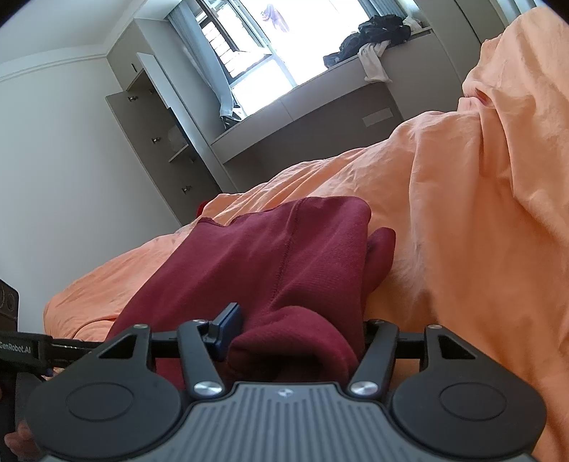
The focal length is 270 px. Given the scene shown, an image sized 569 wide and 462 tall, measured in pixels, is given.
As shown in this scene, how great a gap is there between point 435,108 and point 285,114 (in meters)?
0.984

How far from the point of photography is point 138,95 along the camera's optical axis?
209.8cm

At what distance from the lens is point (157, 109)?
2.234 metres

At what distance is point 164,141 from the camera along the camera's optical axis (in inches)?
88.13

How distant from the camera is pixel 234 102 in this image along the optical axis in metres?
2.092

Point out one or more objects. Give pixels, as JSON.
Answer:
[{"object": "grey window ledge", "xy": [319, 92]}]

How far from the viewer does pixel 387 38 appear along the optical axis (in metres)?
1.175

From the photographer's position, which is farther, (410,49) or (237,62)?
(237,62)

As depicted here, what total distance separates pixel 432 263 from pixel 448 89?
1.649 metres

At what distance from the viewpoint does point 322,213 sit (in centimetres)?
16.5

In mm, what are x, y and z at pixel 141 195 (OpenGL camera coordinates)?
(-1173, 311, -1959)

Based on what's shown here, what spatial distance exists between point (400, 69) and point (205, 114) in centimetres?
155.1

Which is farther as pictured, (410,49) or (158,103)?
(158,103)

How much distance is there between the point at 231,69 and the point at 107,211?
1744mm

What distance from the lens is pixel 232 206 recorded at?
751 millimetres

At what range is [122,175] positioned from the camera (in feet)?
6.061

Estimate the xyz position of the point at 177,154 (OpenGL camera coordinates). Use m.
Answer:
(-0.962, 0.699, -2.199)

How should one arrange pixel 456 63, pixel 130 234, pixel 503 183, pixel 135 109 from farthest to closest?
1. pixel 135 109
2. pixel 130 234
3. pixel 456 63
4. pixel 503 183
